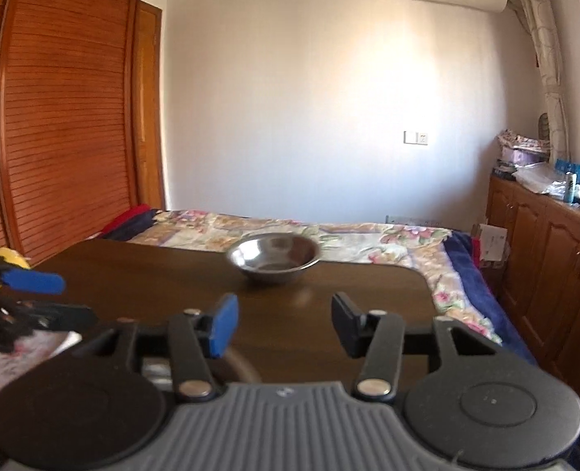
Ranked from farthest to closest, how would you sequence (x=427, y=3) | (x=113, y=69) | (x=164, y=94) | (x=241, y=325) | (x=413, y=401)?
(x=164, y=94) → (x=427, y=3) → (x=113, y=69) → (x=241, y=325) → (x=413, y=401)

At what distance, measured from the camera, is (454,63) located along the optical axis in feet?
5.166

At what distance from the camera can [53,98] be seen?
2.523ft

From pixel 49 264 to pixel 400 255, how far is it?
108.8 cm

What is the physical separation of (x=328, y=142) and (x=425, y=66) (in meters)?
0.871

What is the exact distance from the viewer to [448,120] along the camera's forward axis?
5.647 ft

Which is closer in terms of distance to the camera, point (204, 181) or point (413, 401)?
point (413, 401)

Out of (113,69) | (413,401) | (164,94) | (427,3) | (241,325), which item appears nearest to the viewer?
(413,401)

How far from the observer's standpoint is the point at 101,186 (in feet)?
3.645

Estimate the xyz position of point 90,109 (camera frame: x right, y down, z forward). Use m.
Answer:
(-0.814, -0.512, 0.971)

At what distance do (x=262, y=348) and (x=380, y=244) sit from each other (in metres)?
0.995

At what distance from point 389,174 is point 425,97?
593 millimetres

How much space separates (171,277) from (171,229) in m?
0.952

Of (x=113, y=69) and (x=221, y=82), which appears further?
(x=221, y=82)

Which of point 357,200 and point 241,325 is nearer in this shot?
point 241,325

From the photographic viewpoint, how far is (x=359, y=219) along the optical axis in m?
2.096

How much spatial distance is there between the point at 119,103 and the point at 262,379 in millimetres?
1366

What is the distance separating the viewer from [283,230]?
1.359m

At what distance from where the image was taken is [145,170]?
2091 millimetres

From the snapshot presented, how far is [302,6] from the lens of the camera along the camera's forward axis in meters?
1.679

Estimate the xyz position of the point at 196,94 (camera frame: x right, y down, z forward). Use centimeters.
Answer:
(-71.4, -107.3, 206.3)

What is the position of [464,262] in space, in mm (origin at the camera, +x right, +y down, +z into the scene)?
(671, 106, 1030)

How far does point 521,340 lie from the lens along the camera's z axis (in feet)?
2.019
